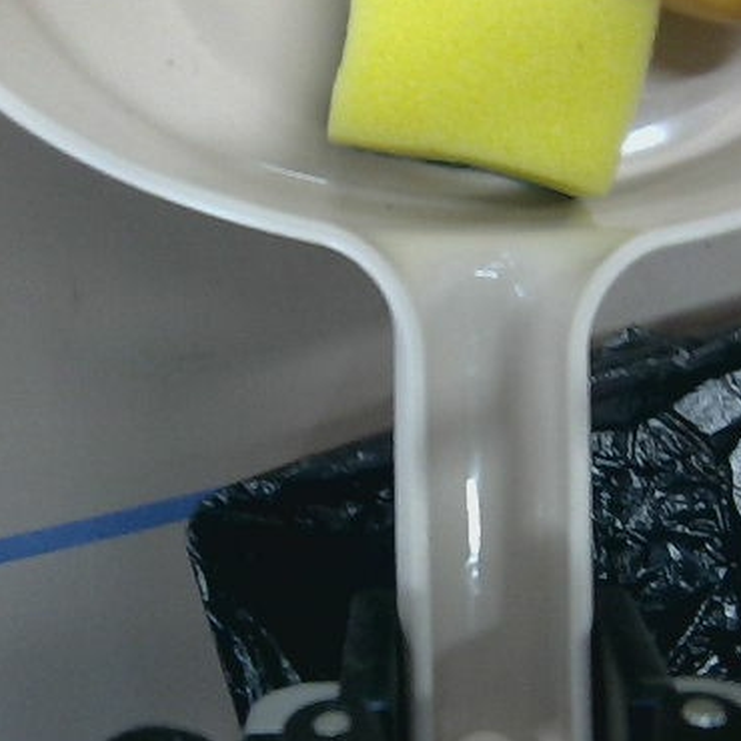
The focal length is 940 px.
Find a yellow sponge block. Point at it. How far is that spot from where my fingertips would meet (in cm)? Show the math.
Where the fingertips would meet: pixel (494, 649), depth ≈ 15.9 cm
Yellow sponge block: pixel (493, 55), depth ≈ 18.1 cm
Forward = object depth - fingertip depth = 18.1 - 15.9 = 2.2 cm
Right of the fingertips ≈ 0.1 cm
Down from the fingertips ≈ -11.0 cm
Straight-line distance = √(forward² + right² + down²) = √(2.2² + 0.1² + (-11.0)²) = 11.2 cm
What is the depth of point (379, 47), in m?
0.181
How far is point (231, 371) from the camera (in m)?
0.374
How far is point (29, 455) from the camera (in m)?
0.371
